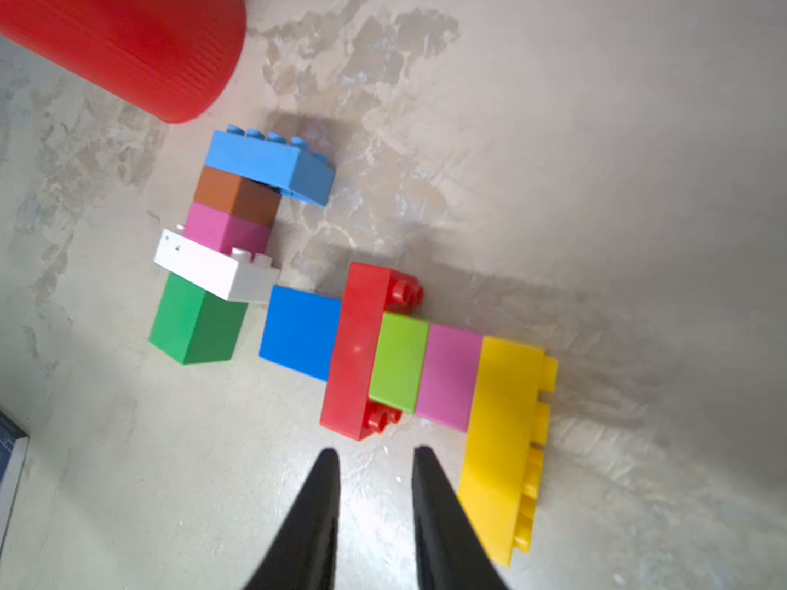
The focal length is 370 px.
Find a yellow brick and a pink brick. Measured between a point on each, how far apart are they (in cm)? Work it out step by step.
Yellow brick: at (518, 370), depth ~ 12.1 cm
Pink brick: at (453, 347), depth ~ 13.2 cm
Gap in the image plane ~ 2.0 cm
Depth gap = 13.2 - 12.1 = 1.1 cm
Total distance = sqrt(gap in the image plane**2 + depth gap**2) = sqrt(2.0**2 + 1.1**2) = 2.3 cm
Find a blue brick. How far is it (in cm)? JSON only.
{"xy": [303, 313], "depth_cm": 16.4}
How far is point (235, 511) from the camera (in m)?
0.205
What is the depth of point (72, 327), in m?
0.300
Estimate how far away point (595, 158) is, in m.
0.151
